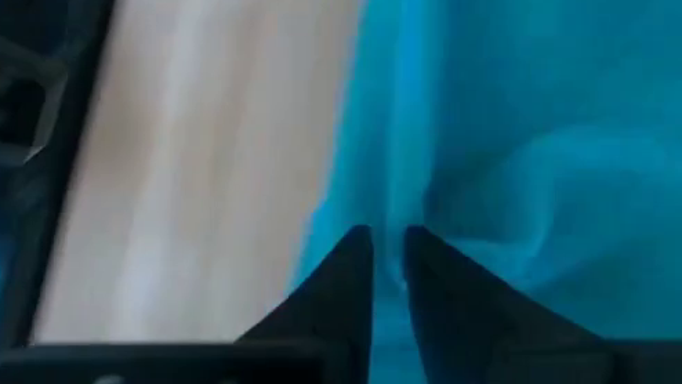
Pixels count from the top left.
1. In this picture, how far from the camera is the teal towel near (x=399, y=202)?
Around 0.139 metres.
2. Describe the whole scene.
A blurry close-up shows a rumpled teal-blue cloth lying on a pale, wood-like surface. Two black gripper fingers reach in from the bottom edge, close to the cloth. A dark object with a straight edge is partly visible on the left.
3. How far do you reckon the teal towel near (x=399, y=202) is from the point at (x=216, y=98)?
Around 0.098 metres.
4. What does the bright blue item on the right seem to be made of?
Fabric
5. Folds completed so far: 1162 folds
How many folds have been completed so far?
So far, 1162 folds have been completed.
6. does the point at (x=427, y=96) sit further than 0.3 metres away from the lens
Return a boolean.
False
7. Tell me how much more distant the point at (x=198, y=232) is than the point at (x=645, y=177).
Around 0.067 metres.
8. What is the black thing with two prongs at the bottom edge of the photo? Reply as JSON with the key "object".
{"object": "gripper"}
